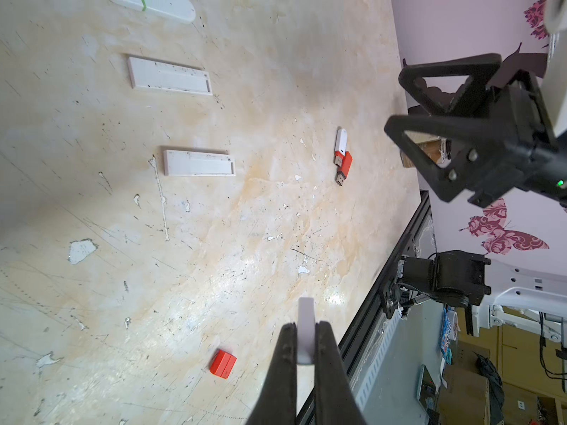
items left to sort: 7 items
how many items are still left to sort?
there are 7 items left to sort.
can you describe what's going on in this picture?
a worn, scratched cream tabletop is seen from above, with a few white plastic pieces, a red and white usb stick and a small red block on it. dark gripper fingers reach in from the bottom, and another black gripper on a robot arm is at the upper right. past the table edge there's a pinkish wall with butterfly decorations, and some cardboard boxes on the floor.
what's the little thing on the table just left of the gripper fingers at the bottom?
a small red block
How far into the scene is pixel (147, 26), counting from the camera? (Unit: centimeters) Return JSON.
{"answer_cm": 17.0}
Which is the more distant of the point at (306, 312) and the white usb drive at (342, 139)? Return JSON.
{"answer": "white usb drive"}
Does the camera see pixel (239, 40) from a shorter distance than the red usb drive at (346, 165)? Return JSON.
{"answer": true}
